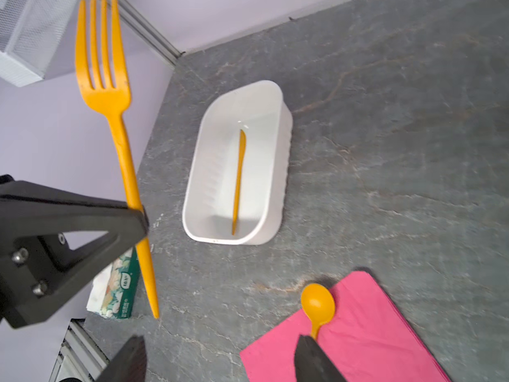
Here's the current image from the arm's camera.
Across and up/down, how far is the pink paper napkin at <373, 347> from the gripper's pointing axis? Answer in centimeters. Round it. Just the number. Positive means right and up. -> (17, -18)
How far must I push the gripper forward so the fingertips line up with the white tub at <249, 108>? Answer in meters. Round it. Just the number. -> 0.44
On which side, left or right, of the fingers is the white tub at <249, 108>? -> right
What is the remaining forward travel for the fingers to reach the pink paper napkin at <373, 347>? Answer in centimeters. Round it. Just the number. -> 13
